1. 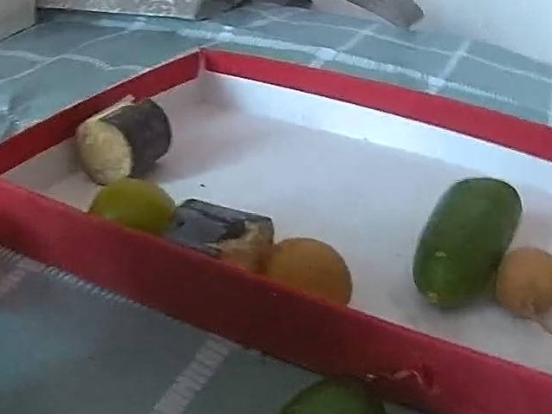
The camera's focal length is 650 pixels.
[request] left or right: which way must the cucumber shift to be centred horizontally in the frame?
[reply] left
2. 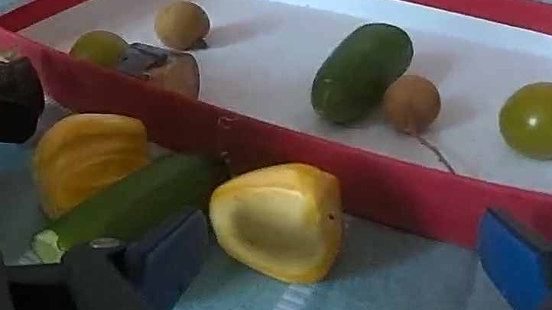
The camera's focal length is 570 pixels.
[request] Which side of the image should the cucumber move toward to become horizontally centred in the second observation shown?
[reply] left
